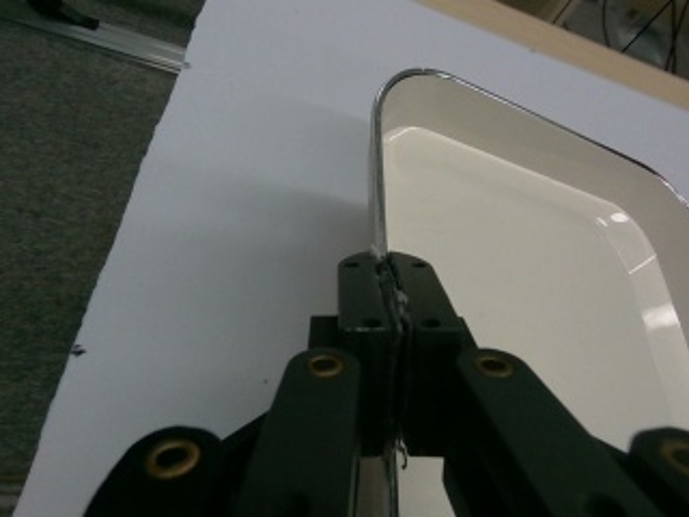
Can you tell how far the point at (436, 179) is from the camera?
The camera is 175 mm from the point at (436, 179).
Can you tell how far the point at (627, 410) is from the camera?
The camera is 163 mm from the point at (627, 410).
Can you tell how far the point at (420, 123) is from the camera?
The camera is 180 mm from the point at (420, 123).
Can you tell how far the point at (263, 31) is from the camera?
The camera is 216 mm from the point at (263, 31).
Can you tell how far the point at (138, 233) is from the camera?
The camera is 148 mm from the point at (138, 233).
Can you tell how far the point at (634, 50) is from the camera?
The camera is 1613 mm from the point at (634, 50).
